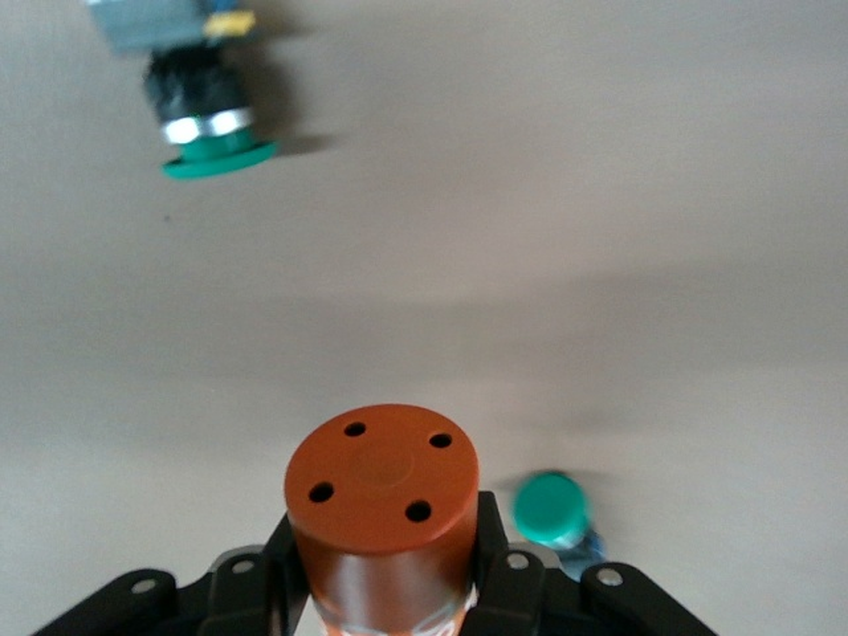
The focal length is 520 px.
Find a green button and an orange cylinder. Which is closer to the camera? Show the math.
Green button: pixel (551, 516), depth ~ 25.1 cm
Orange cylinder: pixel (380, 486), depth ~ 11.5 cm
Depths: 11.5 < 25.1
Answer: orange cylinder
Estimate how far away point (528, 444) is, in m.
0.259
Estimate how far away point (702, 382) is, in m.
0.226
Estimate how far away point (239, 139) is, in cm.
16.8
